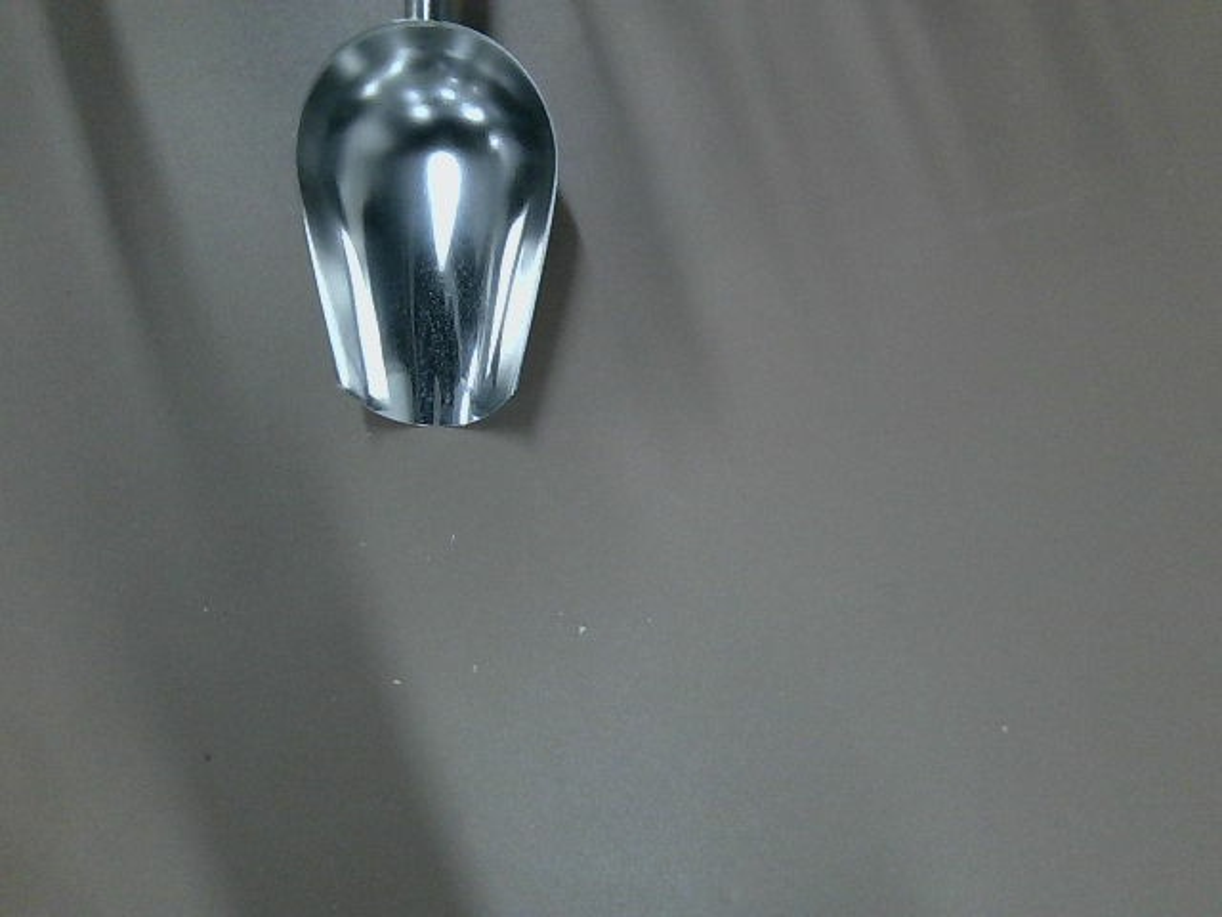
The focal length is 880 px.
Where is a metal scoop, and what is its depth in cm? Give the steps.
Position in the image: (432, 232)
Edges: (304, 213), (552, 213)
Apparent span = 552 - 304 = 248 px
Physical span ~ 9.1 cm
Distance = focal length * physical span / apparent span = 880 * 9.1 / 248 = 32.3 cm
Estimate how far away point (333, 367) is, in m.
0.356
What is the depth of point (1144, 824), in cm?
37.4
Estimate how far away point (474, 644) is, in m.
0.357
